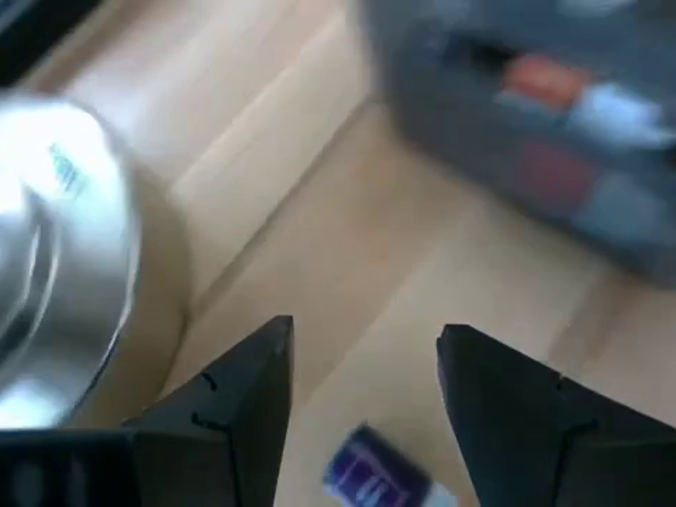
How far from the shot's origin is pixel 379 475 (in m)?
0.126

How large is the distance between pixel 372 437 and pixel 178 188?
11.0cm

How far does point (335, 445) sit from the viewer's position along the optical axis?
5.16 inches

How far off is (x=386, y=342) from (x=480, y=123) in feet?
0.240

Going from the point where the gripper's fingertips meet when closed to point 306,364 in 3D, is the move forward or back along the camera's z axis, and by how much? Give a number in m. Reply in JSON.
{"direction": "forward", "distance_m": 0.030}

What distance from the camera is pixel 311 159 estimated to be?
0.163 meters

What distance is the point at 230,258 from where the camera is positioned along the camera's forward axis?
6.11 inches

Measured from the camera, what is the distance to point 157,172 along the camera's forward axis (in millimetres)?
172

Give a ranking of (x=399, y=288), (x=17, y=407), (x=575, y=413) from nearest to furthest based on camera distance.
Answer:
(x=575, y=413) < (x=17, y=407) < (x=399, y=288)

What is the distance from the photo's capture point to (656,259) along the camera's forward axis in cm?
12.7

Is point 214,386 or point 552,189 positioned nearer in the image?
point 214,386

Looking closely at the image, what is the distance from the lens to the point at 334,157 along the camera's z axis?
0.531 ft

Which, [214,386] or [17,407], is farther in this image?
[17,407]

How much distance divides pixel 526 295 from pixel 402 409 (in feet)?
0.164

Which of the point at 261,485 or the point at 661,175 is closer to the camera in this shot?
the point at 261,485

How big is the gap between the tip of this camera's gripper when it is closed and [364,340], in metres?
0.031

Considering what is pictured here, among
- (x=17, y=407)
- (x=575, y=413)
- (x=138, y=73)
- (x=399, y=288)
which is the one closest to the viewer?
(x=575, y=413)

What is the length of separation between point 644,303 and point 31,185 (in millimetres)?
184

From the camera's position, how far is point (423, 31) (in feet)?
0.482

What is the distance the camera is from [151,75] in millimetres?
187

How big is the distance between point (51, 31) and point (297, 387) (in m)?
0.186

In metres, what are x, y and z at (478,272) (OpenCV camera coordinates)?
(0.043, 0.006, 0.141)

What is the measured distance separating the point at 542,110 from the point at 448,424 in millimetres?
94

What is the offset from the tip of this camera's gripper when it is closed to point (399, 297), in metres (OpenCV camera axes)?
(0.012, -0.006, 0.033)

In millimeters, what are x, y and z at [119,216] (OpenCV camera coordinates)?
(-63, -11, 129)

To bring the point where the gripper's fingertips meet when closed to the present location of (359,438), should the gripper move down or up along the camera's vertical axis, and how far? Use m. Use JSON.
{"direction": "down", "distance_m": 0.033}

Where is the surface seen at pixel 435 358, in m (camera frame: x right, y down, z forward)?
(0.029, 0.031, 0.135)
